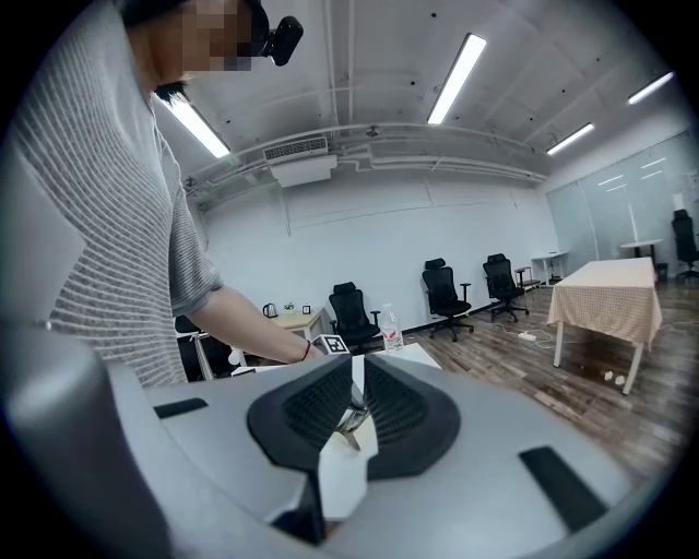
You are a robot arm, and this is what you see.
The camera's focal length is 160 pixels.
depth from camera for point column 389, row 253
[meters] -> approximately 2.59 meters
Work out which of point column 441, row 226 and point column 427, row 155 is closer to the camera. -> point column 427, row 155
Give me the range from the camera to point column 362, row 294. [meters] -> approximately 2.44 meters
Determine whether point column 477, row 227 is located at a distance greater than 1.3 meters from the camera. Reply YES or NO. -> YES
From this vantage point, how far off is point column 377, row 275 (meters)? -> approximately 2.57 meters
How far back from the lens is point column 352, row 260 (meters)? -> approximately 2.57 meters
